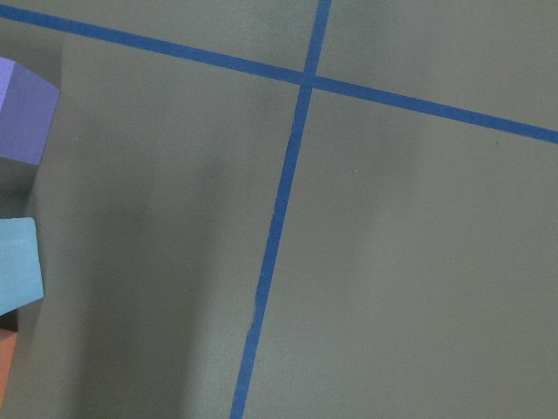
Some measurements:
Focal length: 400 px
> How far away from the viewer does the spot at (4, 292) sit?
27.0 centimetres.
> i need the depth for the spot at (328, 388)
32.4 centimetres.
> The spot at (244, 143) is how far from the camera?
32.1 centimetres.
